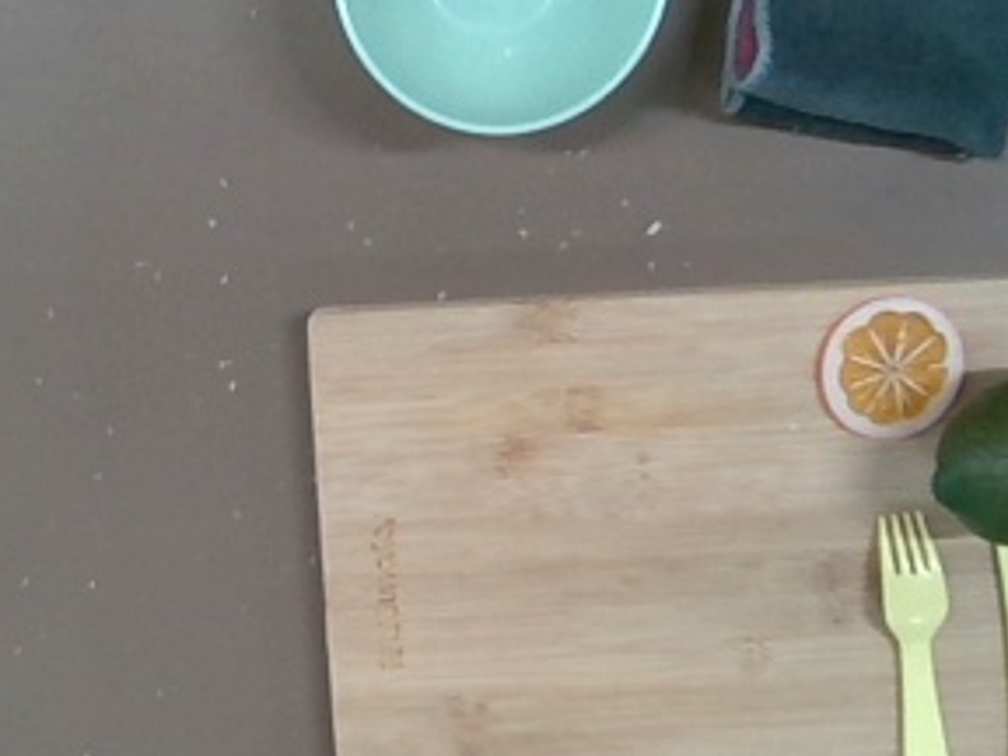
width of the orange slice in scene: 57 millimeters
sensor-to-orange slice distance: 538 millimeters
viewer distance to the cutting board: 558 millimeters
